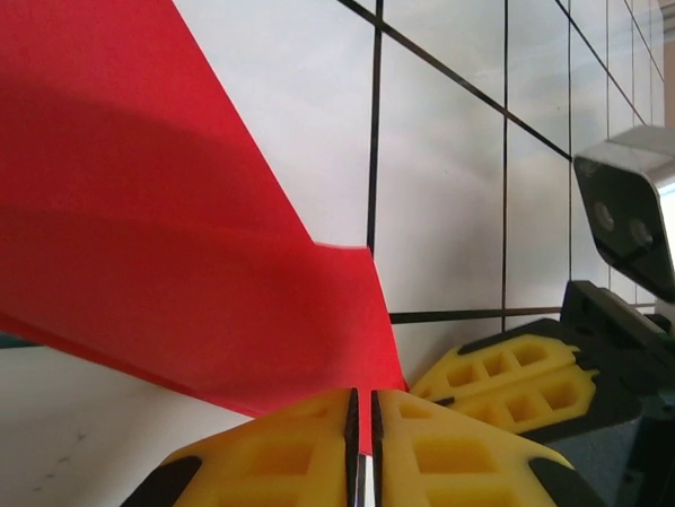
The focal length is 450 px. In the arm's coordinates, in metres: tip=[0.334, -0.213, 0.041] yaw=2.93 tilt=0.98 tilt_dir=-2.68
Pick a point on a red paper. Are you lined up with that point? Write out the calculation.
Red paper: at (161, 261)
Where the gripper would land if it went straight down: (272, 386)
Error right in the picture ≈ -0.030 m
Error up in the picture ≈ 0.030 m
Picture right, in the arm's axes = (cos(yaw), sin(yaw)) = (cos(2.93), sin(2.93)) = (-0.978, 0.210)
Picture up, in the arm's axes = (-sin(yaw), cos(yaw)) = (-0.210, -0.978)
Move = error right × picture right + error up × picture up = -0.030 × (-0.978, 0.210) + 0.030 × (-0.210, -0.978) = (0.023, -0.036) m
Goal = tip + move = (0.334, -0.213) + (0.023, -0.036) = (0.357, -0.249) m
Length of the move = √(0.023² + (-0.036)²) = 0.043 m
Lined up (within 0.02 m)? 0.043 ≥ 0.02, so no
